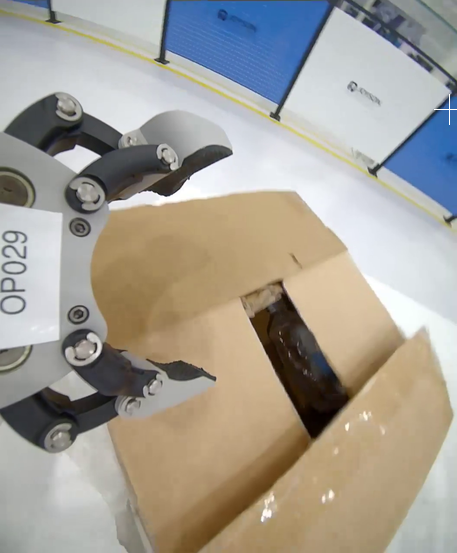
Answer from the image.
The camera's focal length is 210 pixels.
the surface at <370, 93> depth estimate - 1.9 meters
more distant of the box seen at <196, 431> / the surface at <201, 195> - the surface at <201, 195>
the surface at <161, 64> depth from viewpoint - 2.1 meters
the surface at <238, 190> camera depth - 1.5 meters
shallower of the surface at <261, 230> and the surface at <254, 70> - the surface at <261, 230>
